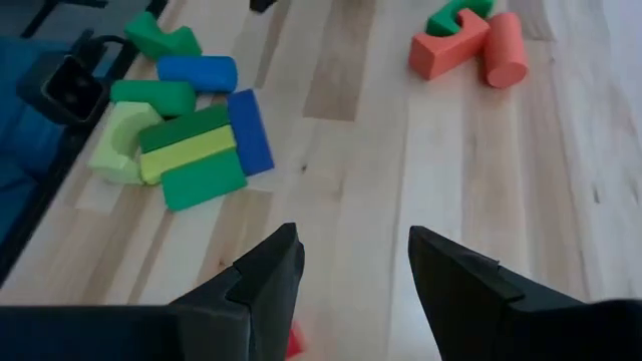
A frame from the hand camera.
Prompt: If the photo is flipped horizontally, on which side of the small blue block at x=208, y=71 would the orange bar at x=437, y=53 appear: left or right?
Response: left

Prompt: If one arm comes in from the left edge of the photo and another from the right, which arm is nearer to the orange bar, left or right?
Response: right

